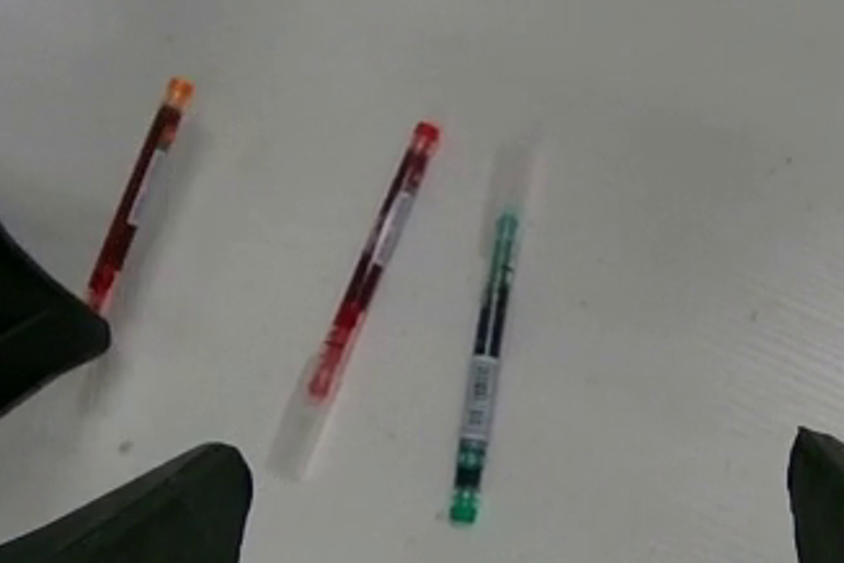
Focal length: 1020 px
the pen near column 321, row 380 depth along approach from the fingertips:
14.5 centimetres
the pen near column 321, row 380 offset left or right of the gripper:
7.8 centimetres to the left
